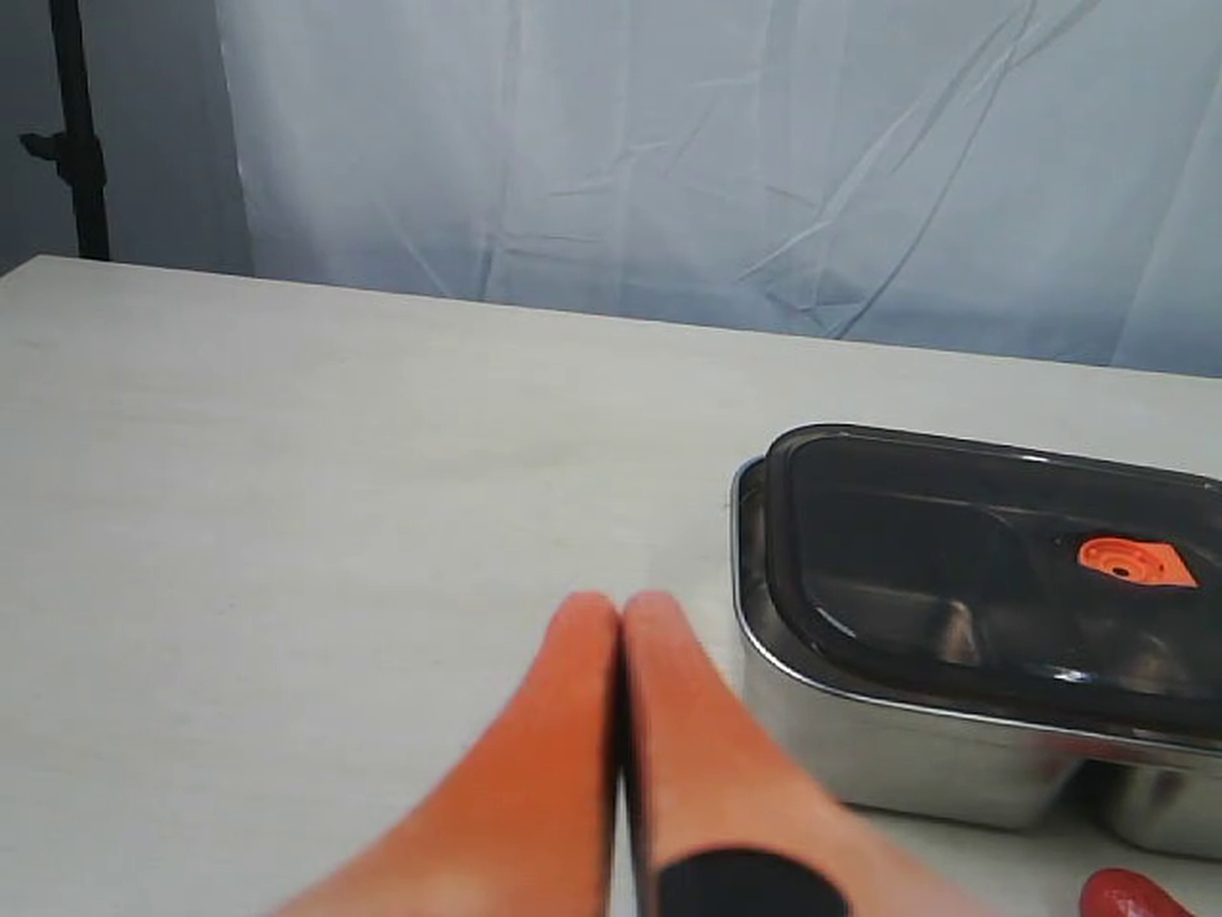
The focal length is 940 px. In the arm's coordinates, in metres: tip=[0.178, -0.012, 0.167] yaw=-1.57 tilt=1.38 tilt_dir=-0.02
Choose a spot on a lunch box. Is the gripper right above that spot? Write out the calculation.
Lunch box: at (896, 734)
Going straight down, the gripper lands: below the picture
Gap right in the picture ≈ 0.110 m
Gap up in the picture ≈ 0.119 m
Picture right, in the arm's axes = (cos(yaw), sin(yaw)) = (cos(-1.57), sin(-1.57)) = (0.001, -1.000)
Picture up, in the arm's axes = (-sin(yaw), cos(yaw)) = (1.000, 0.001)
Move = gap right × picture right + gap up × picture up = 0.110 × (0.001, -1.000) + 0.119 × (1.000, 0.001) = (0.119, -0.110) m
Target = tip + move = (0.178, -0.012) + (0.119, -0.110) = (0.297, -0.122) m
Distance to move = √(0.119² + (-0.110)²) = 0.162 m
Lined up (within 0.02 m)? 0.162 ≥ 0.02, so no
